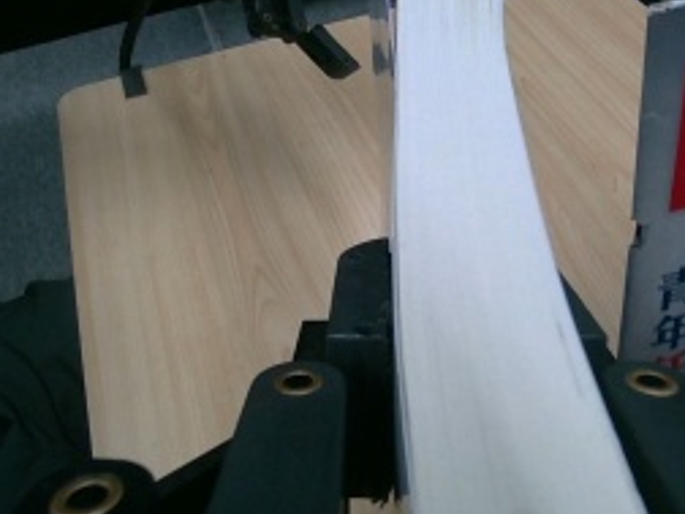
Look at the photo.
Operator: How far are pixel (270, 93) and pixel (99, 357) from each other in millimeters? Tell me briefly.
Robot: The real-world distance between pixel (270, 93) and pixel (99, 357) is approximately 283 millimetres.
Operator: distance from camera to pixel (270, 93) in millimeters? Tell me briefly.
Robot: Looking through the camera, pixel (270, 93) is about 557 millimetres away.
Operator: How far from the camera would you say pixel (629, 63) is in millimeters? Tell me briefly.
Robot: In this image, the depth of pixel (629, 63) is roughly 544 millimetres.
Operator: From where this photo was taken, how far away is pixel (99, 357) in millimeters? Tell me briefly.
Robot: Measured from the camera, pixel (99, 357) is 405 millimetres away.
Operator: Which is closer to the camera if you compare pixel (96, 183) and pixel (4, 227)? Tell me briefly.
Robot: Checking pixel (96, 183) against pixel (4, 227), the one with less depth is pixel (96, 183).
